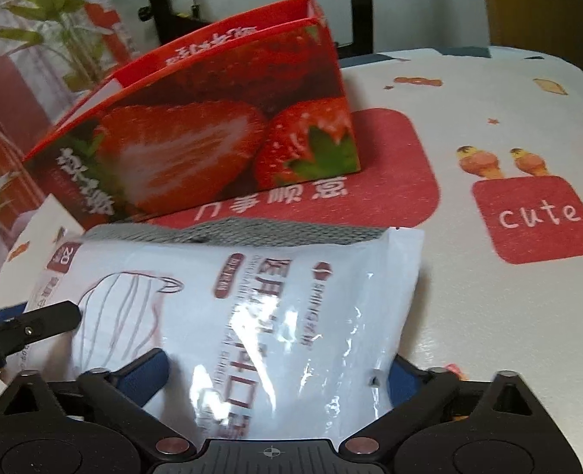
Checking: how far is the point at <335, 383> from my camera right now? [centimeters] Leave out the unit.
13.0
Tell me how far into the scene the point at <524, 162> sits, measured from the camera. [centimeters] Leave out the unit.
21.0
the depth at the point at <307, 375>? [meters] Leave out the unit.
0.133
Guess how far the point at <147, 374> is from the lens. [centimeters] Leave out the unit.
10.5
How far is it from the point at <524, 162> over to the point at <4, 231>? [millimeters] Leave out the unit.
729
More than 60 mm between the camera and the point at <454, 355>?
yes
